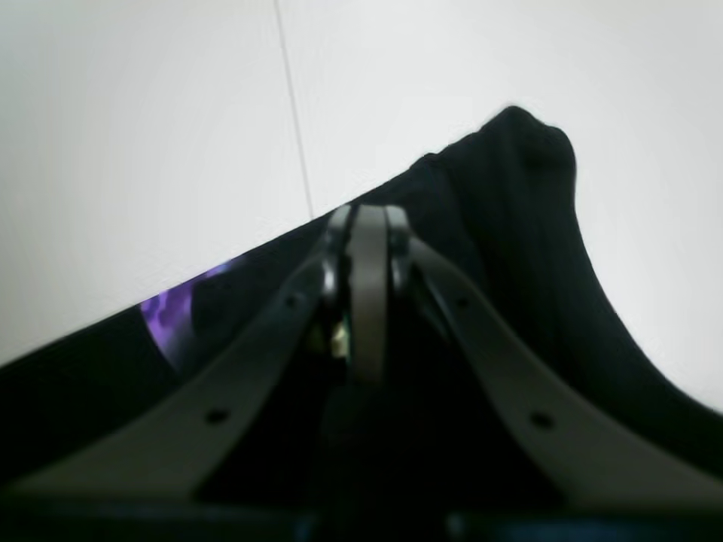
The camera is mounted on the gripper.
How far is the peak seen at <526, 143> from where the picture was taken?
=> 0.208 meters
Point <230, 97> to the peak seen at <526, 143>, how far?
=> 0.194 meters
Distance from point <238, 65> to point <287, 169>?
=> 0.091 meters
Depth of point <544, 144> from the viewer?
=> 0.207 meters
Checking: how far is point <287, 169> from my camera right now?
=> 0.255 meters
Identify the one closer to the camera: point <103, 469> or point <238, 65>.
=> point <103, 469>
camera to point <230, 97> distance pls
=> 0.281 meters
